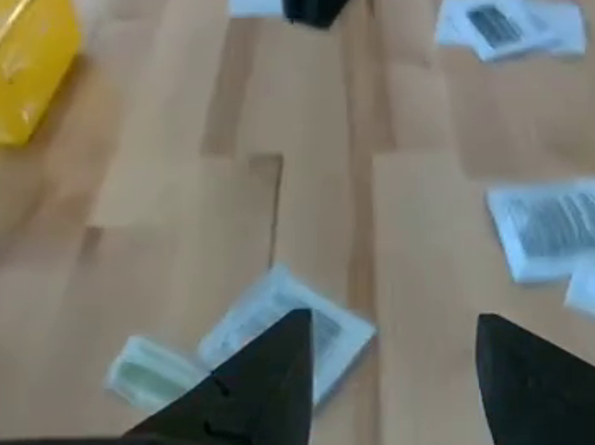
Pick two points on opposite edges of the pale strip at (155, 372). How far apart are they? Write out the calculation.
Real size ≈ 2.3 cm
Endpoints: (135, 404), (171, 349)
Size in the image = √((171 - 135)² + (404 - 349)²) = 66 px
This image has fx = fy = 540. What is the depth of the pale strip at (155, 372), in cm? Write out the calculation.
Depth = focal length · real size / size in the image = 540 · 2.3 / 66 = 18.8 cm
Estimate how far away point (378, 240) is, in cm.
23.5
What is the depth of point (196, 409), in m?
0.066
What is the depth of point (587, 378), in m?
0.076
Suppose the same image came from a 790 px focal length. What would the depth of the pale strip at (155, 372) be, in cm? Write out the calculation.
Depth = focal length · real size / size in the image = 790 · 2.3 / 66 = 27.5 cm
